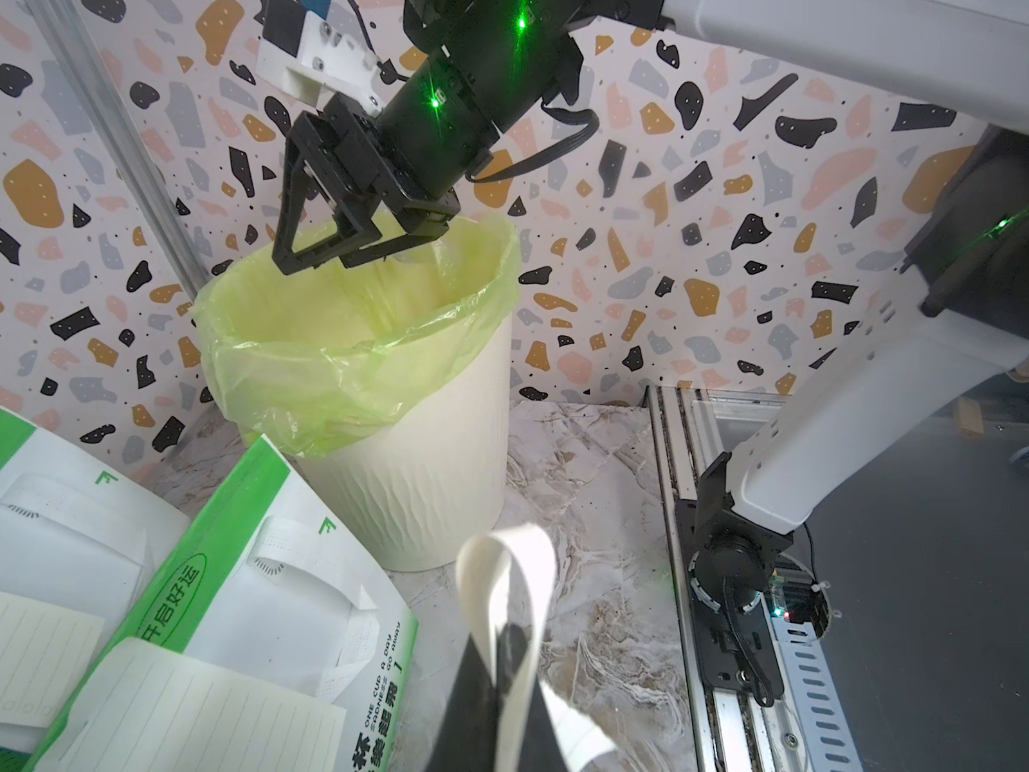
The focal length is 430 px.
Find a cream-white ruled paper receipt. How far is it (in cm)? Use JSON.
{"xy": [163, 711], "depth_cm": 19.8}
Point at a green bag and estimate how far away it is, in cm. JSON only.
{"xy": [313, 360], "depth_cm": 27.8}
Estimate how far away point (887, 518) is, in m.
0.53
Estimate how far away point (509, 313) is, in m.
0.36
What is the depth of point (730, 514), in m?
0.37
